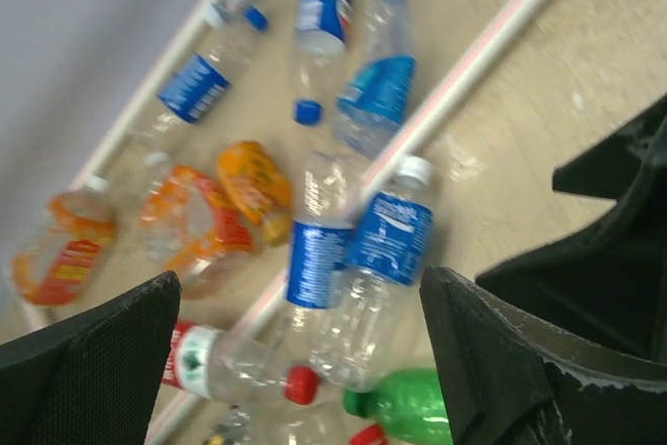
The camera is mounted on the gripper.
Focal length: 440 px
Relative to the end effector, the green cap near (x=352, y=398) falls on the right.
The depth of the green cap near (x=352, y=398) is 40.3 cm.
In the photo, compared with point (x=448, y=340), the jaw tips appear higher.
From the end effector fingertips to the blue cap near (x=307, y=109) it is 35.0 cm.
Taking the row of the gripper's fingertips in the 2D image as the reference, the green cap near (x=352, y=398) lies below it.
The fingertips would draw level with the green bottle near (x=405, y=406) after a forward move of 3.4 cm.
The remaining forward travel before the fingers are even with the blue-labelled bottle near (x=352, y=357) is 7.4 cm.
